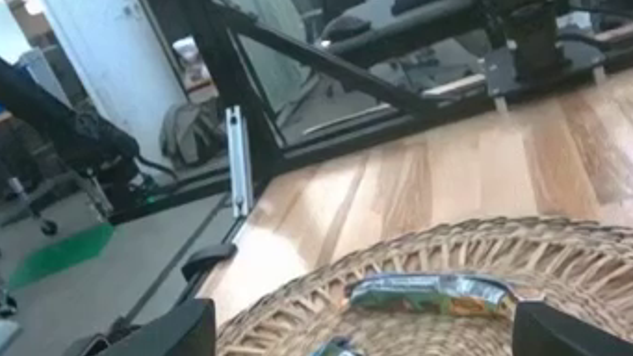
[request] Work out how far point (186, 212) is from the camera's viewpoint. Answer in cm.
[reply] Approx. 83.7 centimetres.
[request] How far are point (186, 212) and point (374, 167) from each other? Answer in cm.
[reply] Approx. 28.3 centimetres.
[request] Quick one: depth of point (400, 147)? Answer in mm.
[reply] Approx. 744 millimetres.
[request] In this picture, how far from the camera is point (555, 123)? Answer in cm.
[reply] Approx. 62.0 centimetres.
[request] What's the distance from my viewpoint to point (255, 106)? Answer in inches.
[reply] Approx. 31.4 inches.
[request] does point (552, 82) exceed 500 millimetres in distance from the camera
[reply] Yes.
